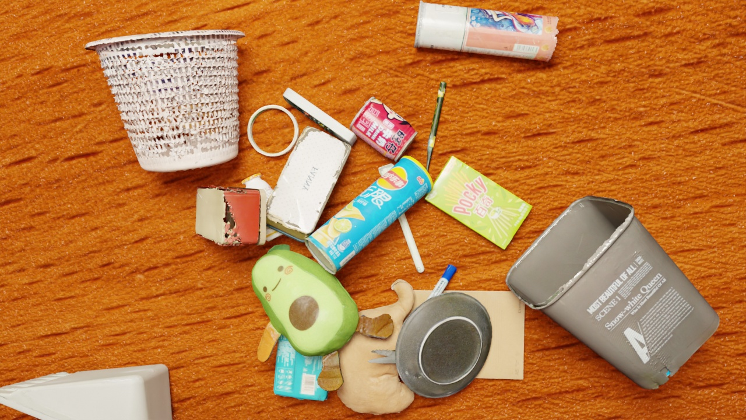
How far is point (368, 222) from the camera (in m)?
0.789
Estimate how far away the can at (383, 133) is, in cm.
86.3
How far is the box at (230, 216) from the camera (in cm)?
82.9
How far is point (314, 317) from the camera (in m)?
0.794
